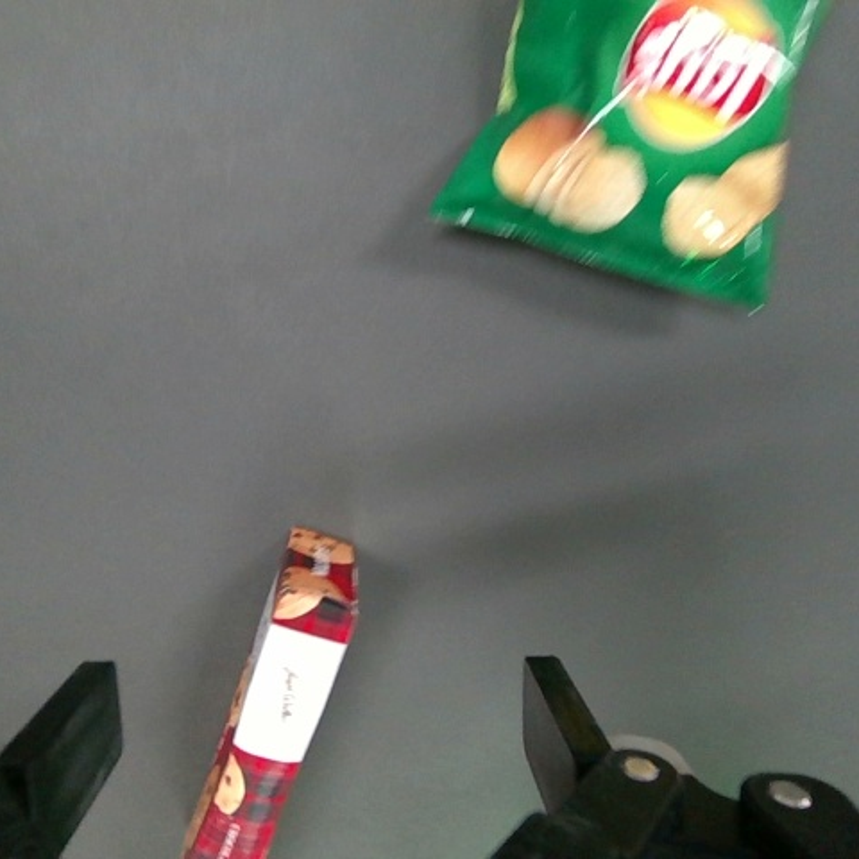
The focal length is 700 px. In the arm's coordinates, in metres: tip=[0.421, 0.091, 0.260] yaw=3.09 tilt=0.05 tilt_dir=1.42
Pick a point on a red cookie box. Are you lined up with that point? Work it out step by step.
Red cookie box: pixel (287, 707)
Going straight down, the gripper lands at: (345, 434)
Offset right in the image ≈ -0.030 m
Offset up in the image ≈ -0.129 m
Image right, in the arm's axes = (cos(yaw), sin(yaw)) = (cos(3.09), sin(3.09)) = (-0.999, 0.052)
Image up, in the arm's axes = (-sin(yaw), cos(yaw)) = (-0.052, -0.999)
Move = offset right * image right + offset up * image up = -0.030 * (-0.999, 0.052) + (-0.129) * (-0.052, -0.999) = (0.037, 0.127) m
Target = tip + move = (0.421, 0.091) + (0.037, 0.127) = (0.458, 0.218) m
Distance to move = sqrt(0.037^2 + 0.127^2) = 0.132 m
Lined up (within 0.02 m)? 0.132 >= 0.02, so no
